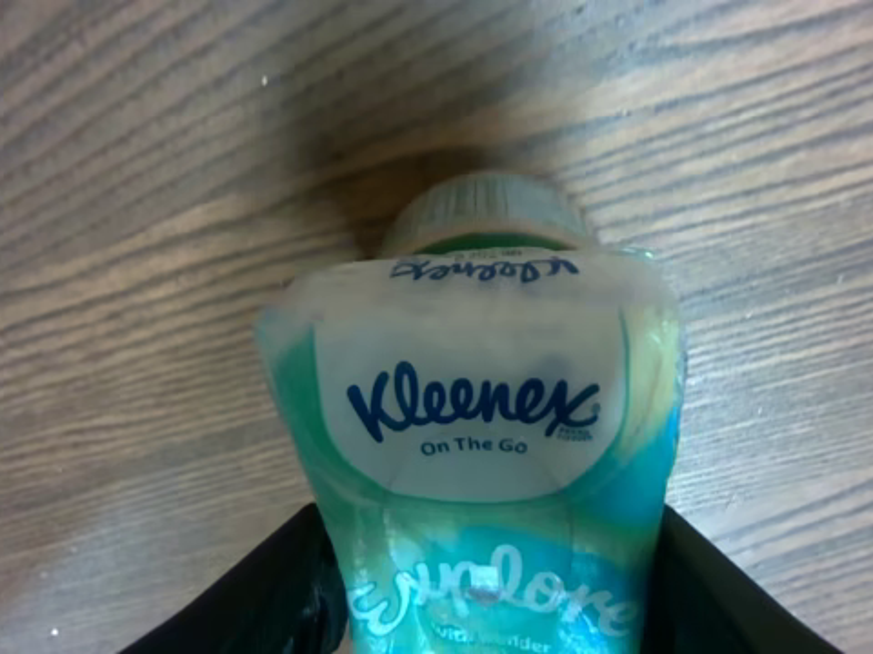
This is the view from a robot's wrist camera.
> Starting from the current fingertip position, how should the arm move in the gripper frame to reach the teal packet near (475, 360)?
1 mm right, 39 mm up and 12 mm back, relative to the hand.
